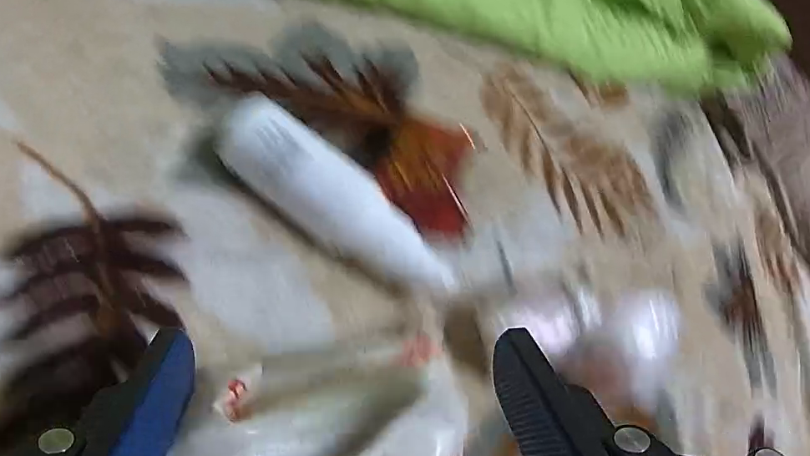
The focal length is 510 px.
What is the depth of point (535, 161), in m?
0.30
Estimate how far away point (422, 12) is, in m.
0.33
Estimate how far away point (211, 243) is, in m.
0.17
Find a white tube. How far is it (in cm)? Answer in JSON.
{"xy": [271, 152], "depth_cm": 18.3}
